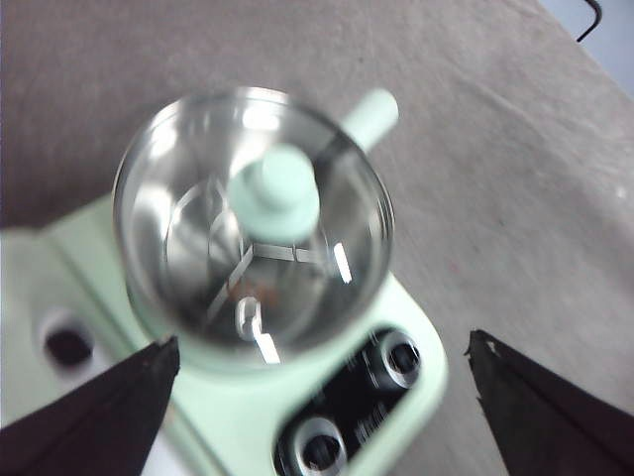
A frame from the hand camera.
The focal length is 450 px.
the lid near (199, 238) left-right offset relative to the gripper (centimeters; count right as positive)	-7.2
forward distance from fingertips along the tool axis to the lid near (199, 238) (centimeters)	13.3
